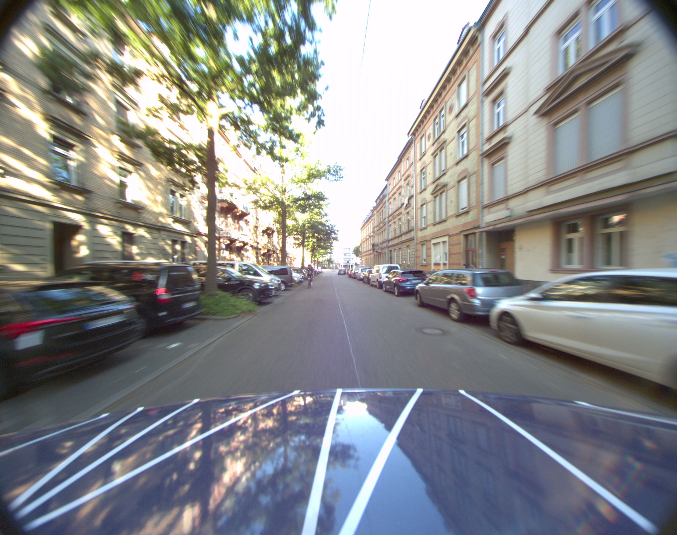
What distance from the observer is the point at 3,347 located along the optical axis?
2624 millimetres

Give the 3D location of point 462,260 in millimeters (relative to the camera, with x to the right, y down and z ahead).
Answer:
(8167, -672, 15845)

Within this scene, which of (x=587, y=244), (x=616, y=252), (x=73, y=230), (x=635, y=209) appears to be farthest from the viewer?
(x=73, y=230)

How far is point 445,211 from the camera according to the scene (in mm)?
17950

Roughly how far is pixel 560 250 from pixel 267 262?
3866 cm

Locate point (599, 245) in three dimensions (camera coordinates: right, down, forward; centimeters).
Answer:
(886, -83, 810)

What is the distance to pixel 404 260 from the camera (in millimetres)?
27831

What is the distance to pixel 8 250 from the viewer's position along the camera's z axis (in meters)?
8.23

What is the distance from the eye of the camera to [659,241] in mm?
6402

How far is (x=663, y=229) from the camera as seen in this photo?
622 centimetres

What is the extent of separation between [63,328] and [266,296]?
272 inches

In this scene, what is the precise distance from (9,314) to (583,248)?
44.8ft

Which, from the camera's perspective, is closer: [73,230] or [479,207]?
[73,230]

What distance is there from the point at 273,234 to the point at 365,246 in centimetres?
2637

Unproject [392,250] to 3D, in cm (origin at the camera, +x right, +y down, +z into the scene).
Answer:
(756, -284, 3394)

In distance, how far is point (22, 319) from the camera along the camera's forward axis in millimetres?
2876

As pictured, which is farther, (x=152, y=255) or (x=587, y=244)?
(x=152, y=255)

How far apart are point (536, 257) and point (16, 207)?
20089 mm

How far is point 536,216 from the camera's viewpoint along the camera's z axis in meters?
10.1

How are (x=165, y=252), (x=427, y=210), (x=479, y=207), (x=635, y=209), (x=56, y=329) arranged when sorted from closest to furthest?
(x=56, y=329) < (x=635, y=209) < (x=479, y=207) < (x=165, y=252) < (x=427, y=210)

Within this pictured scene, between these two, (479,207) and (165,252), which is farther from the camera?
(165,252)

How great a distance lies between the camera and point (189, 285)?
20.3 ft

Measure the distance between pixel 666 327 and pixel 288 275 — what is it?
16.2 metres
